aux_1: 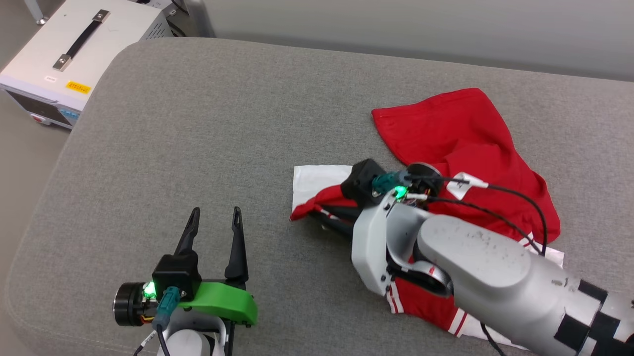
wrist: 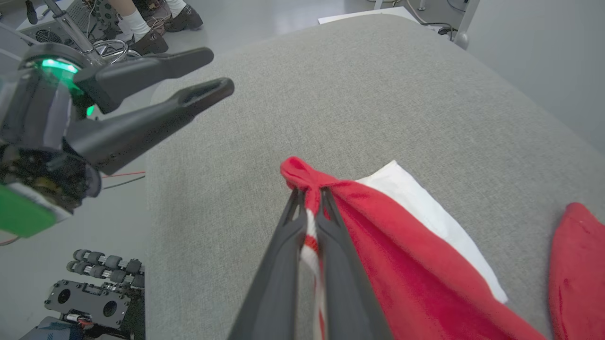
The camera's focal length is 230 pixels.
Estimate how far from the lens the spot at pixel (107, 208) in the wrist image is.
approx. 0.745m
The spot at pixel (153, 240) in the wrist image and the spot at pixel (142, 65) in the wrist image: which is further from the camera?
the spot at pixel (153, 240) in the wrist image
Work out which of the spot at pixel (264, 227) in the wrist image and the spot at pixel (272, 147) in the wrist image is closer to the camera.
the spot at pixel (264, 227) in the wrist image
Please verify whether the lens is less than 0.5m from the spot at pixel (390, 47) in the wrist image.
yes
